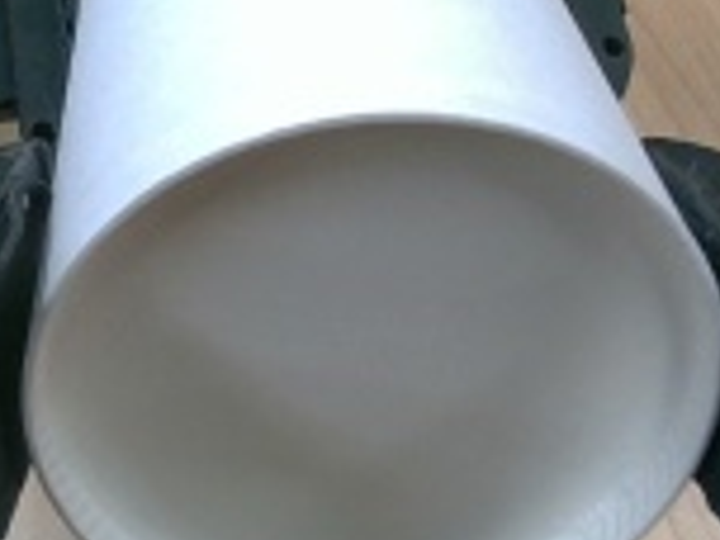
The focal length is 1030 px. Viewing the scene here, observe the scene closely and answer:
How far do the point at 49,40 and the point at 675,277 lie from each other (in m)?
0.090

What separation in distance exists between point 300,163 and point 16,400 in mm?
30

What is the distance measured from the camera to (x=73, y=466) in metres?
0.080

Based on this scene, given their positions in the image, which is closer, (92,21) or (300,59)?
(300,59)

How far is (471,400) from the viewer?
0.269ft

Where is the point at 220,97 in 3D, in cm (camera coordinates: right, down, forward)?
(-1.0, -1.2, 7.2)

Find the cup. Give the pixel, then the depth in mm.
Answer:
[371,163], 72 mm

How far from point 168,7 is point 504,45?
0.028m

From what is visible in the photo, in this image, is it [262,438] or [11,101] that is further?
[11,101]

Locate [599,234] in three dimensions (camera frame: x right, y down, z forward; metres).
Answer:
(0.017, -0.003, 0.076)

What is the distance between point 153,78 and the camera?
0.253 ft

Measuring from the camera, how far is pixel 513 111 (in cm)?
7.1

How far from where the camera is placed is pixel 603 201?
74 mm

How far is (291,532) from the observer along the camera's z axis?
0.086 m

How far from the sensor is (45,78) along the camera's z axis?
132mm

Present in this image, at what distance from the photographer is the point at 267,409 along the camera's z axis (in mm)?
81

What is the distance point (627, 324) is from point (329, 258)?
0.076ft

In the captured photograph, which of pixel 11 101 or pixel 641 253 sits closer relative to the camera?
pixel 641 253
